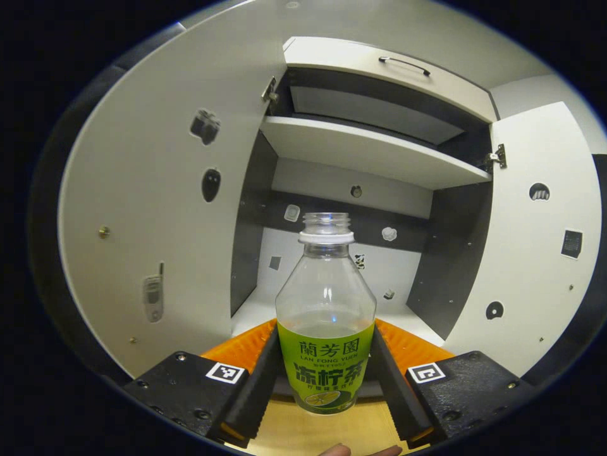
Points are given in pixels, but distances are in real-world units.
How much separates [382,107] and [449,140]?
0.250 m

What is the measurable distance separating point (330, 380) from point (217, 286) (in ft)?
0.717

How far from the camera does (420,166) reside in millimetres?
379

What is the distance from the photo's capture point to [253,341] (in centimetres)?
10.5

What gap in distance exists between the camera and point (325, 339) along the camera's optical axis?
0.305ft

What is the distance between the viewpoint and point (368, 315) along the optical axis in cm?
10.3

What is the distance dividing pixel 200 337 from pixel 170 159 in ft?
0.761

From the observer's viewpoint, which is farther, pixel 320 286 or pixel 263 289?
pixel 263 289

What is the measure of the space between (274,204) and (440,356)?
53.4 centimetres

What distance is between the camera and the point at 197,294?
20.4 centimetres

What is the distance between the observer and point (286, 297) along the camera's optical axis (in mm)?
113

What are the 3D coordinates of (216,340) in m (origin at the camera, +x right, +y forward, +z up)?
(-0.144, 0.252, -0.198)

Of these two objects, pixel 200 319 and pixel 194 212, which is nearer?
pixel 194 212

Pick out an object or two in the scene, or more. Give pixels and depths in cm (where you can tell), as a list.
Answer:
- shelf (365,152): 38.6 cm
- drawer (391,69)

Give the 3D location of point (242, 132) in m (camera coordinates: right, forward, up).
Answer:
(-0.086, 0.237, 0.146)

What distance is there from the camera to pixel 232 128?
0.208 meters

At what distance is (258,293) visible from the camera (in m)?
0.534

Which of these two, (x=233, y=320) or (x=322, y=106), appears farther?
(x=322, y=106)
